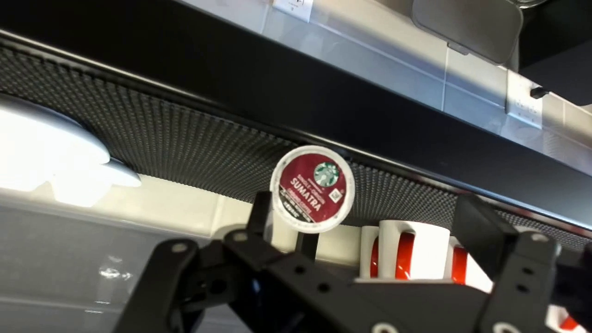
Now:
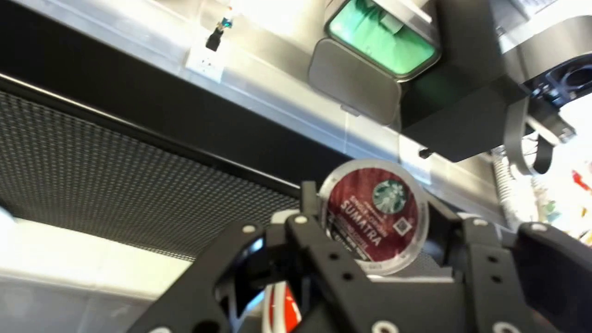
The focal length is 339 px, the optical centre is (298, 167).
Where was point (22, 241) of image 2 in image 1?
[146, 194]
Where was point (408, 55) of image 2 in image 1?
out of view
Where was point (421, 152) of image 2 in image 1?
[533, 91]
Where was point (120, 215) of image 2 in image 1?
[233, 181]
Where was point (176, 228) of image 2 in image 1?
hidden
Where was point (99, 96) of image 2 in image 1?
[238, 95]
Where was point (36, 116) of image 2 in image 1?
[176, 116]
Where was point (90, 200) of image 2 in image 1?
[208, 171]
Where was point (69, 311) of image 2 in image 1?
hidden
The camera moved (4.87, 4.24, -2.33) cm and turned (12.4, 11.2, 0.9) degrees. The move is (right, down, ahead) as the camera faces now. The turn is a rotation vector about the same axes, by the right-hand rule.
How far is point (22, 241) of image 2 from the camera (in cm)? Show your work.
Same point in image 1: (146, 194)
Lens distortion: small
Corrected for the turn = (146, 194) rotated by (-12.4, -11.2, -0.9) degrees = (49, 282)
Parallax in y = 282 - 241 = 41 px
Pixels from centre = 282 - 167 = 115 px
Depth = (focal length * move down - pixels from centre * move ahead) / parallax = (339 * 4.24 - 115 * (-2.33)) / 41 = (1437.36 - (-267.95)) / 41 = 1705.31 / 41 = 41.6 cm
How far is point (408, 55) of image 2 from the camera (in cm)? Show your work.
Same point in image 1: out of view, so can't triangulate
Estimated depth ≈ 71.2 cm
